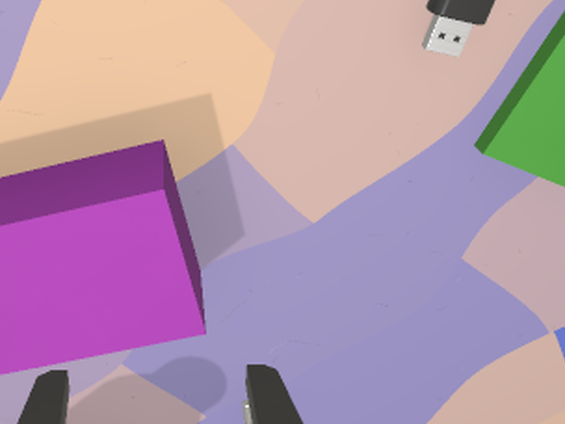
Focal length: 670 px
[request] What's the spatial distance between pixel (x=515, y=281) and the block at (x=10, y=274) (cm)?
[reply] 19.9 centimeters
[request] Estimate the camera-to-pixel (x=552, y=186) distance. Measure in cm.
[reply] 27.5 centimeters
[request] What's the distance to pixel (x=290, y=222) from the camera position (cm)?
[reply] 26.5 centimeters
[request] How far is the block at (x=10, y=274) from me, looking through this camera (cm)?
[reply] 21.4 centimeters
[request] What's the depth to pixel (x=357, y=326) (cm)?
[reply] 29.7 centimeters
